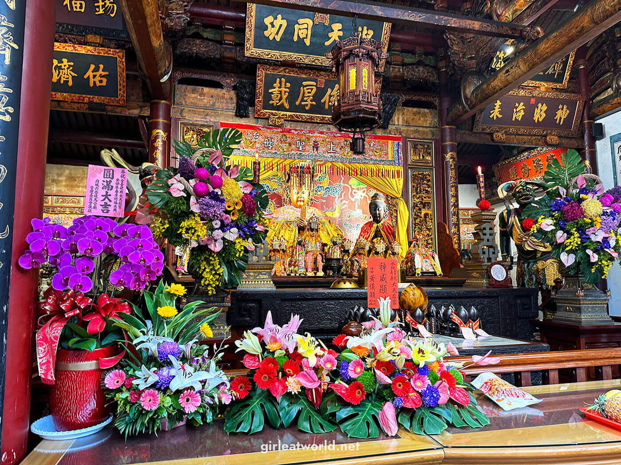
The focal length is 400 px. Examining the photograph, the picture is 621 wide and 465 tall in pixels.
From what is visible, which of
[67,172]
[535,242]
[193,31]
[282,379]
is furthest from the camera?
[67,172]

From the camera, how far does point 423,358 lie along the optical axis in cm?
104

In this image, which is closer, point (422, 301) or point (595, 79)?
point (422, 301)

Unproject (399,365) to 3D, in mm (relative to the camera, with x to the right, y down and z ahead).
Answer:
(232, 346, 1032)

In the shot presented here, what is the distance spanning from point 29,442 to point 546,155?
28.5ft

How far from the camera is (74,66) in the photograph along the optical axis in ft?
17.8

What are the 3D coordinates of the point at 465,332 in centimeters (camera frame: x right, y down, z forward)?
(70, 45, 180)

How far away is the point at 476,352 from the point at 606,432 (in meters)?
0.64

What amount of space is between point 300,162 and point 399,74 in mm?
2182

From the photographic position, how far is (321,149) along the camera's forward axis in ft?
22.3

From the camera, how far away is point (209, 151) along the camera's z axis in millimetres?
1812

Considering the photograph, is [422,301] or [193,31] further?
[193,31]

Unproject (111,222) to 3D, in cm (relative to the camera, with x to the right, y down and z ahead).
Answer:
(-52, -3, 104)

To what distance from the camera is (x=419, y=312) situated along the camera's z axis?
5.51 ft

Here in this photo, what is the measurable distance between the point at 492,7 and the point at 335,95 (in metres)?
2.26

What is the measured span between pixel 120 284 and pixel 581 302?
3012mm

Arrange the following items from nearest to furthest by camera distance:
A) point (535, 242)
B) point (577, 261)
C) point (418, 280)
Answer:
point (577, 261), point (535, 242), point (418, 280)

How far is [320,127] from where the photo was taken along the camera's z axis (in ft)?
22.4

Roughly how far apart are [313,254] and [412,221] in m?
1.80

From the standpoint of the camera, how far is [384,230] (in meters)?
4.55

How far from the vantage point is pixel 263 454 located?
33.4 inches

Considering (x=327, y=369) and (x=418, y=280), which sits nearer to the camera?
(x=327, y=369)

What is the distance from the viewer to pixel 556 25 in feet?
14.6
